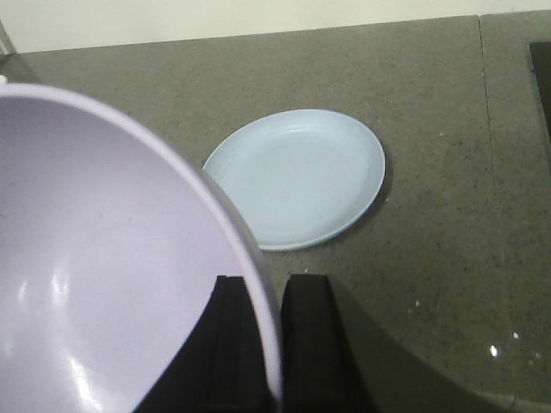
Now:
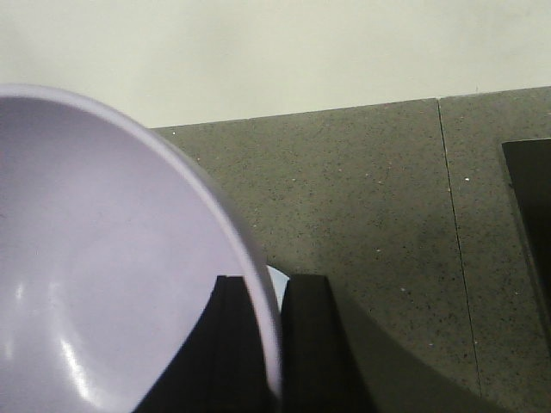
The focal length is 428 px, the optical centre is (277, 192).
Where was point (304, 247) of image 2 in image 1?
[368, 104]
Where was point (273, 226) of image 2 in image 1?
[342, 92]
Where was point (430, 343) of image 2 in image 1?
[463, 154]
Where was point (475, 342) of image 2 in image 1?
[497, 152]
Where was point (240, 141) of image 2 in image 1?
[313, 40]
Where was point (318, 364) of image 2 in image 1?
on the gripper
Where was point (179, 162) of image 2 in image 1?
moved
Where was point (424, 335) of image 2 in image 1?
[459, 150]
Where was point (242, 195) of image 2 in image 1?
[316, 74]
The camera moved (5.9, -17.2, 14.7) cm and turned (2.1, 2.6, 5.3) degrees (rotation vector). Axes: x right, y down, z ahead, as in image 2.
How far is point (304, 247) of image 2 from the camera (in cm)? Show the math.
In image 1: (368, 104)
Lens distortion: small
Without the rotation = (368, 104) rotated by (-2.1, -2.6, -5.3) degrees = (340, 114)
Parallax in y = 114 - 247 = -133 px
Pixels from centre = 114 - 192 = -78 px
Depth = (focal length * move down - pixels from centre * move ahead) / parallax = (428 * (-17.2) - (-78) * 14.7) / (-133) = (-7361.6 - (-1146.6)) / (-133) = -6215 / (-133) = 46.7 cm
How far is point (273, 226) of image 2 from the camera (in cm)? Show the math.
In image 1: (342, 92)
Lens distortion: small
Without the rotation = (342, 92) rotated by (-2.1, -2.6, -5.3) degrees = (313, 104)
Parallax in y = 104 - 226 = -122 px
Pixels from centre = 104 - 192 = -88 px
Depth = (focal length * move down - pixels from centre * move ahead) / parallax = (428 * (-17.2) - (-88) * 14.7) / (-122) = (-7361.6 - (-1293.6)) / (-122) = -6068 / (-122) = 49.7 cm
